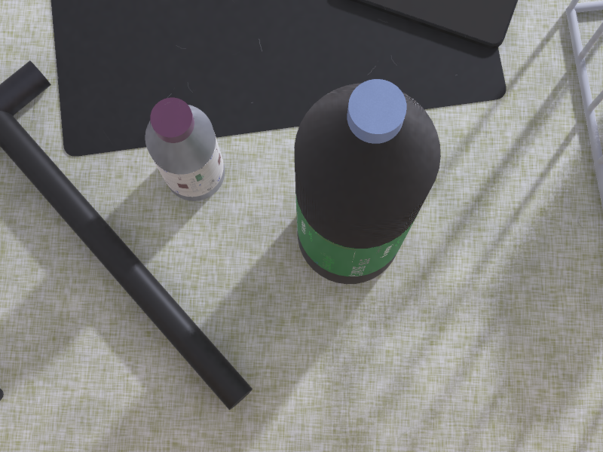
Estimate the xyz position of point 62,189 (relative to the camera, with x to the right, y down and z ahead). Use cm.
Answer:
(-19.9, -3.0, 75.2)

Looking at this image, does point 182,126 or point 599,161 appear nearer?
point 182,126

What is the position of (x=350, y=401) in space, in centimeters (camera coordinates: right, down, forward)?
(4.0, 14.4, 73.8)

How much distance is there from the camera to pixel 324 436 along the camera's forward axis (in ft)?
2.40

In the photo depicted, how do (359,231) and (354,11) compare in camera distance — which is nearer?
(359,231)

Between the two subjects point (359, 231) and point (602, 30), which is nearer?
point (359, 231)

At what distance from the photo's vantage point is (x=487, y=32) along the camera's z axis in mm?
798

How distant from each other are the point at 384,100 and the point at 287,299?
1.055 ft

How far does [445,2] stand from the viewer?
31.67 inches

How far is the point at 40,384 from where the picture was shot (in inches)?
29.22

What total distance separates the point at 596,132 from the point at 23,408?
534mm

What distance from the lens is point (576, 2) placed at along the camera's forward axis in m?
0.79

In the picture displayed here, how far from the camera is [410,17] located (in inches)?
31.61

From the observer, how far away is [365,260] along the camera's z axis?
0.65 meters

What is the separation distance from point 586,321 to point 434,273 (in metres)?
0.13

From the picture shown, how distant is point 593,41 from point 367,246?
302mm

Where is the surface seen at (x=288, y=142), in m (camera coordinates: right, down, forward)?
(-0.011, -0.073, 0.787)

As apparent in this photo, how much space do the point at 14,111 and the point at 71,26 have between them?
0.10 metres

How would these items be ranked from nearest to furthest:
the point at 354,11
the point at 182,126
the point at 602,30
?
1. the point at 182,126
2. the point at 602,30
3. the point at 354,11

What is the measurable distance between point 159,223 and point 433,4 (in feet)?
1.02

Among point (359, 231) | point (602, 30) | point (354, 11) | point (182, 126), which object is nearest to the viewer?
point (359, 231)

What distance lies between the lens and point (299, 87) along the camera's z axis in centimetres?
79.6

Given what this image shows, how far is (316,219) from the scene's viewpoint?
57.5cm
